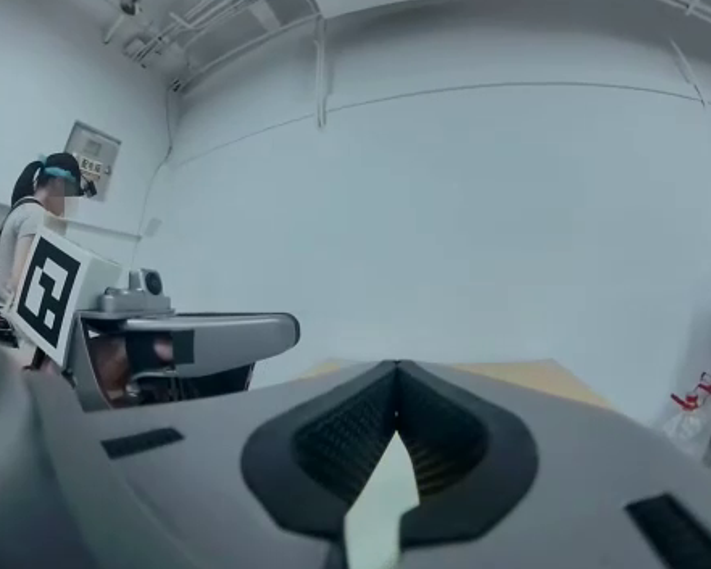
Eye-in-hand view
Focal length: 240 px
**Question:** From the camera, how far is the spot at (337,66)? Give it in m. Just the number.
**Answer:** 1.21

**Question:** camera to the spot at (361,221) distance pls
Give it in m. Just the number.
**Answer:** 1.15

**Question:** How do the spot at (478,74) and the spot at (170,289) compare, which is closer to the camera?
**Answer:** spot at (478,74)

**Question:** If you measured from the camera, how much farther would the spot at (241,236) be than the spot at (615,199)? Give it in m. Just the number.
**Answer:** 0.76

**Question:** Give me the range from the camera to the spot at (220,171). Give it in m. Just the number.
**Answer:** 1.54

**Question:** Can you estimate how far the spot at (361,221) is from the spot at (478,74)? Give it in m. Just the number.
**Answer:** 1.04

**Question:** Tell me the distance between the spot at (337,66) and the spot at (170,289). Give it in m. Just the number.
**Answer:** 2.04

